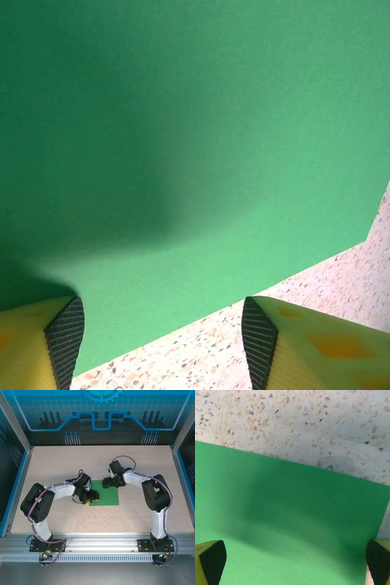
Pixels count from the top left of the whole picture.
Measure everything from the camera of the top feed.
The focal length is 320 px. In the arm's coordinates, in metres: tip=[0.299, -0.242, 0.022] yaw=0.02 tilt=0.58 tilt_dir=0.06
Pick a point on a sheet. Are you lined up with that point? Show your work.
Sheet: pixel (164, 146)
Spot straight below the gripper: (139, 286)
Gap right in the picture ~ 0.009 m
Gap up in the picture ~ 0.045 m
Picture right, in the arm's axes = (cos(yaw), sin(yaw)) = (cos(0.02), sin(0.02)) = (1.000, 0.020)
Picture up, in the arm's axes = (-sin(yaw), cos(yaw)) = (-0.020, 1.000)
Move = gap right * picture right + gap up * picture up = 0.009 * (1.000, 0.020) + 0.045 * (-0.020, 1.000) = (0.008, 0.045) m
Target = tip + move = (0.299, -0.242) + (0.008, 0.045) = (0.307, -0.197) m
Length of the move = sqrt(0.008**2 + 0.045**2) = 0.046 m
Lined up (within 0.02 m)? 0.046 >= 0.02, so no
